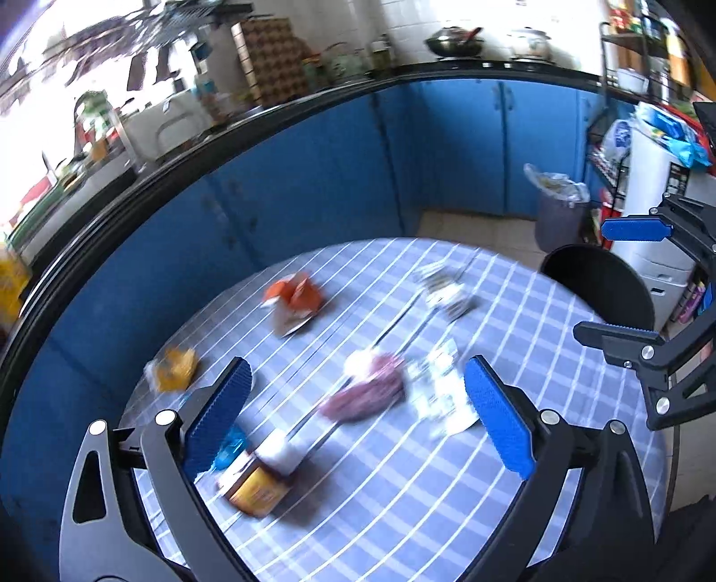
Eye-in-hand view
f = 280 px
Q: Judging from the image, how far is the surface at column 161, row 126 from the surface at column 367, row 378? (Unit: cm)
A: About 91.8cm
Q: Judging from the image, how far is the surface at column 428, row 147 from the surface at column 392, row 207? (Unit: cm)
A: About 43.3cm
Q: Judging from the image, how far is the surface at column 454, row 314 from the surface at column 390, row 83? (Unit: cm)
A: About 109.8cm
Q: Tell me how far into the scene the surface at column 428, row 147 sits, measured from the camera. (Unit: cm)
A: About 120.0cm
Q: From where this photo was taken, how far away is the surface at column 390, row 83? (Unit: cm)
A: About 90.8cm
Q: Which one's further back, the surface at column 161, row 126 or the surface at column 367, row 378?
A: The surface at column 161, row 126
